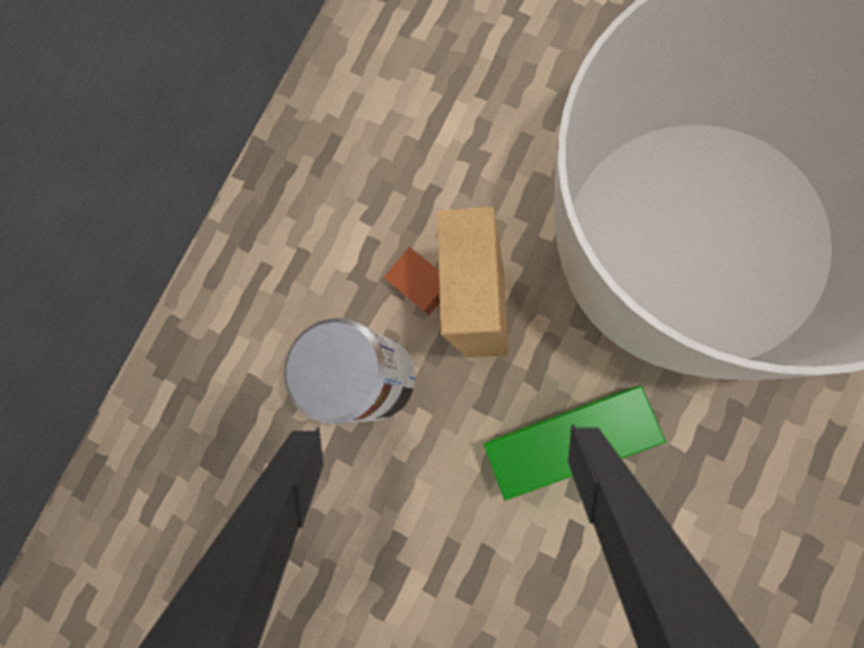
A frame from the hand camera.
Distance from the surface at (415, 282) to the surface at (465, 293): 14.2 centimetres
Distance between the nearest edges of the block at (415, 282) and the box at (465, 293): 1.0 centimetres
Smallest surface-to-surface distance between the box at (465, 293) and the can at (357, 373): 4.7 centimetres
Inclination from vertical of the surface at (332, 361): 90°
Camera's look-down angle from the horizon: 76°
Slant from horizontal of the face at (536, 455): 0°
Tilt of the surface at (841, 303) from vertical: 9°
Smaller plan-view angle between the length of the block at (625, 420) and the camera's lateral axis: 20°
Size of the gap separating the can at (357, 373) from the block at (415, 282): 3.6 centimetres
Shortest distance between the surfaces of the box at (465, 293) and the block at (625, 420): 6.1 centimetres
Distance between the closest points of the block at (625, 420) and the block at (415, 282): 12.1 centimetres
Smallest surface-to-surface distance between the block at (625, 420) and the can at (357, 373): 7.6 centimetres
